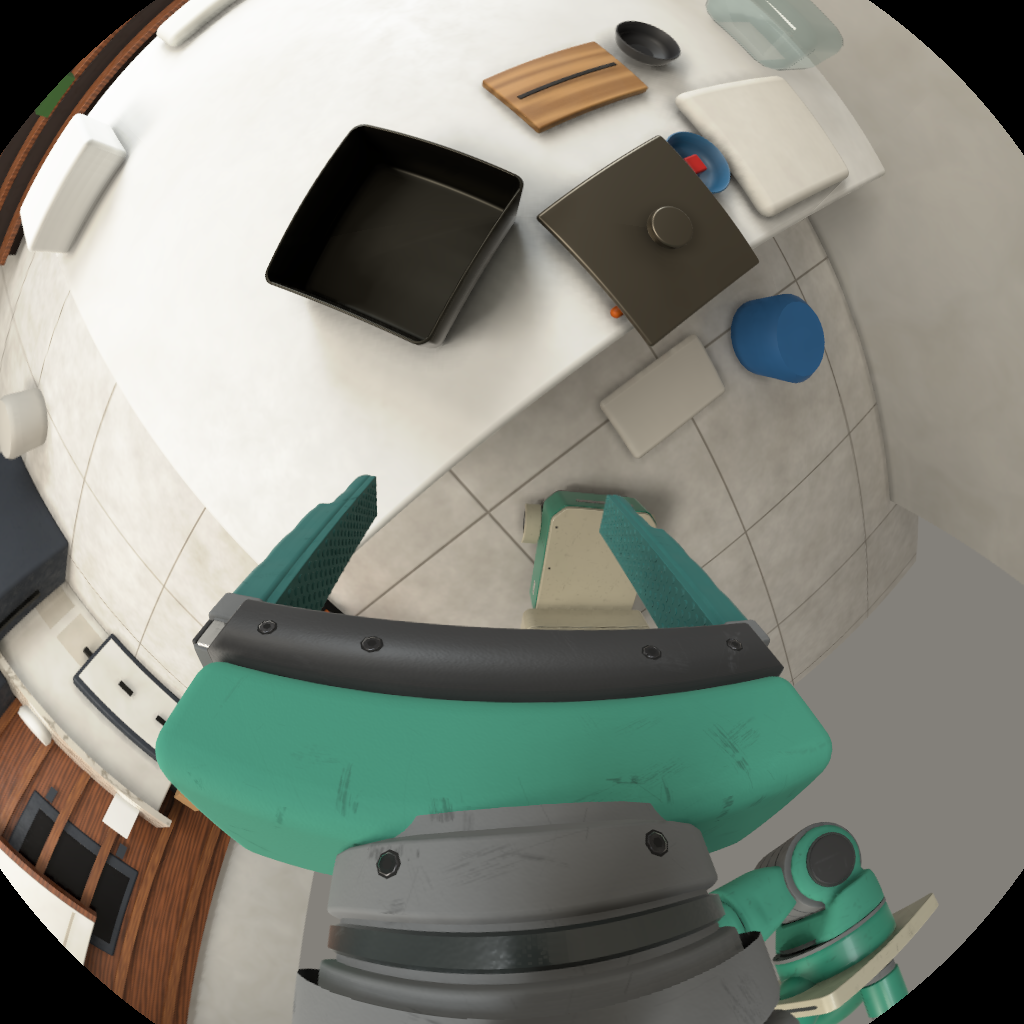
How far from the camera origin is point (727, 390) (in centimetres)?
120.2

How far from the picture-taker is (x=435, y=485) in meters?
1.271

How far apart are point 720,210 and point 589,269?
0.220m

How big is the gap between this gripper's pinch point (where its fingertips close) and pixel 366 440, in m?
0.353

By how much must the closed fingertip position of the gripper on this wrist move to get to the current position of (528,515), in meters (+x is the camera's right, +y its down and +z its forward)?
(0.065, 0.015, 1.007)

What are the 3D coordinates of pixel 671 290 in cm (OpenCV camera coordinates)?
(20.8, -28.9, 40.1)

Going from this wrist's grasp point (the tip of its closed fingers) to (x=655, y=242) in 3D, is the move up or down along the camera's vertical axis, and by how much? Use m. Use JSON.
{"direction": "up", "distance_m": 0.321}

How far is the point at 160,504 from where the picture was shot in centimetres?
118.9

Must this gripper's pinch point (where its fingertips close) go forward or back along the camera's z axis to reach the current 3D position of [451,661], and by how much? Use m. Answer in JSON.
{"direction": "back", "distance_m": 0.141}

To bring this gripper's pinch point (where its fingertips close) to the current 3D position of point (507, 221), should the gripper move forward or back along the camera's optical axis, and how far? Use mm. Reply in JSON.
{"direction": "forward", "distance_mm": 131}

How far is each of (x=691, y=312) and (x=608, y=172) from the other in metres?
0.219

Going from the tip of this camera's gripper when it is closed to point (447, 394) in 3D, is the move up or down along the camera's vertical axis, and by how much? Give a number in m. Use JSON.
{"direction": "up", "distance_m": 0.151}

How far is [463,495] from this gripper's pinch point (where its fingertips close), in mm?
1097

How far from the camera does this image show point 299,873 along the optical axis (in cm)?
187.0

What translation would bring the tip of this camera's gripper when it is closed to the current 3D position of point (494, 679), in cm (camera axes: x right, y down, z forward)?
(0.8, 3.5, -14.4)

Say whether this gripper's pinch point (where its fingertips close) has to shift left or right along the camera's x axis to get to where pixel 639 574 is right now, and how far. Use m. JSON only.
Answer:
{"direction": "right", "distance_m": 0.068}

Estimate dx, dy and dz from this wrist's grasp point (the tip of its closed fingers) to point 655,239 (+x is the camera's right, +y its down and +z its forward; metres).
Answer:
(0.182, -0.319, 0.134)

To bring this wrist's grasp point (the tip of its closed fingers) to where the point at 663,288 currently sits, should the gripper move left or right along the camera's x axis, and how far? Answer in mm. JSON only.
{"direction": "right", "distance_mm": 208}

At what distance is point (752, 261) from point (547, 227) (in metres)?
0.291

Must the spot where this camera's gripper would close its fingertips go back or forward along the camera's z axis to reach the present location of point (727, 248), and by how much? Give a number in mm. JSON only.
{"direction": "forward", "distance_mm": 155}
